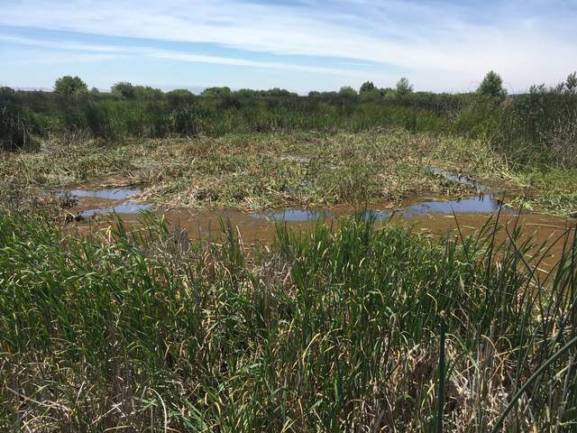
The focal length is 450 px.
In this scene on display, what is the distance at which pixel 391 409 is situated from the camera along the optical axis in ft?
6.45

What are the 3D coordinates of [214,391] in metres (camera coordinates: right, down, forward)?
(-0.36, 0.85, 2.18)

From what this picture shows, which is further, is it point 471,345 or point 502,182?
point 502,182

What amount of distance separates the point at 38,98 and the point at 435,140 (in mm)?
14233

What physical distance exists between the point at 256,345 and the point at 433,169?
8105mm

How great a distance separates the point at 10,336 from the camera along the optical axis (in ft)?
8.18

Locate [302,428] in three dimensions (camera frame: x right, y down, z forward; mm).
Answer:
(61, 919, 1949)

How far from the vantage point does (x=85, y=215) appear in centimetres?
691

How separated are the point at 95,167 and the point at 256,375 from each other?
29.0ft

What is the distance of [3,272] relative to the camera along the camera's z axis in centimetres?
282

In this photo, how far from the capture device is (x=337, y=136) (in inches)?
540

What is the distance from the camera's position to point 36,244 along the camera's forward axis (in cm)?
333

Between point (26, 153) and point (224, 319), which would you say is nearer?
point (224, 319)

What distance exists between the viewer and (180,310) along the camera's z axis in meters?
2.55

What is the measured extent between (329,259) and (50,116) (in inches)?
551

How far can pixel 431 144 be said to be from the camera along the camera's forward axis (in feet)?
39.8

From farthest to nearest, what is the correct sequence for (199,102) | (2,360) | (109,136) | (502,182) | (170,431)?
(199,102) → (109,136) → (502,182) → (2,360) → (170,431)

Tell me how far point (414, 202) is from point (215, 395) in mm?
5980

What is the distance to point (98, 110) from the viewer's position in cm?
1416

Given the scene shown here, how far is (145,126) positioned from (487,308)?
45.2 feet

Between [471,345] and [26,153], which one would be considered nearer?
[471,345]

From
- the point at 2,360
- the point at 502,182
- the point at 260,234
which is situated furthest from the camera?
the point at 502,182

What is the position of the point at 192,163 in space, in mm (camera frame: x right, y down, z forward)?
(-2060, -1132, 9617)
